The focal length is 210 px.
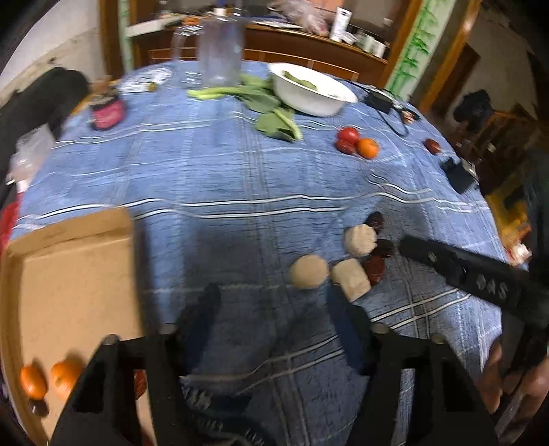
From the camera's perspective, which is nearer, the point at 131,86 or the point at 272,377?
the point at 272,377

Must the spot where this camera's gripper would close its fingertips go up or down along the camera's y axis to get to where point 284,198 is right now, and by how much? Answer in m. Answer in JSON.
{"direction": "up", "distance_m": 0.068}

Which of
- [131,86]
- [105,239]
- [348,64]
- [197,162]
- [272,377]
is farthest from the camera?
[348,64]

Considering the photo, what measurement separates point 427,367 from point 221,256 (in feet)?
0.53

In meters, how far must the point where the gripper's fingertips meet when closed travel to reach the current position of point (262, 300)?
0.03

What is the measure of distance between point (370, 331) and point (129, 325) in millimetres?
167

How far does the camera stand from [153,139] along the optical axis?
9.05 inches

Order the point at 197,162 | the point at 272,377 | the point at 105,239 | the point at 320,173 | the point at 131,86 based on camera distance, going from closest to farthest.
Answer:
the point at 272,377, the point at 105,239, the point at 197,162, the point at 320,173, the point at 131,86

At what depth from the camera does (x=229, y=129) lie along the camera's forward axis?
251 mm

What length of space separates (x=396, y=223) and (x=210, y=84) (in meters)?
0.36

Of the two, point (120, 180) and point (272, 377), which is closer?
point (272, 377)

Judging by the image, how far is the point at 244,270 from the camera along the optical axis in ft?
0.55

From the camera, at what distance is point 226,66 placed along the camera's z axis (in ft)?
0.87

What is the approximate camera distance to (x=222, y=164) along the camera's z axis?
0.22m

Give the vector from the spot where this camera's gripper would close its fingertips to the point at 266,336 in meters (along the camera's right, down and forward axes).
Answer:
(-0.005, 0.044, 0.014)

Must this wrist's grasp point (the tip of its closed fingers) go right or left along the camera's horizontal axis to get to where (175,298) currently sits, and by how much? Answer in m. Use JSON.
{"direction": "left", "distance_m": 0.077}

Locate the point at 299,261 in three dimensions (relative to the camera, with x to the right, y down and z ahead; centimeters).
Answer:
(2.1, 2.4, 16.8)

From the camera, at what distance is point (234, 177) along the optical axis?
0.21 m

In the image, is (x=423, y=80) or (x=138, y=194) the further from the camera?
(x=423, y=80)

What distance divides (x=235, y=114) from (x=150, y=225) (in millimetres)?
201

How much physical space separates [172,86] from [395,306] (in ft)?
1.65

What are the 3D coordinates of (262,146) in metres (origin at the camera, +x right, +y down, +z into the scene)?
(-0.013, -0.101, 0.238)

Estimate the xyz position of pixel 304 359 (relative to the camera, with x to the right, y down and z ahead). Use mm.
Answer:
(24, 100, 141)

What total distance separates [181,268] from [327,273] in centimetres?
11.9

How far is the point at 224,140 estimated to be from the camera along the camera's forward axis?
240mm

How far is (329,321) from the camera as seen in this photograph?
158mm

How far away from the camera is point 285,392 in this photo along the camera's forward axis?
12.6 cm
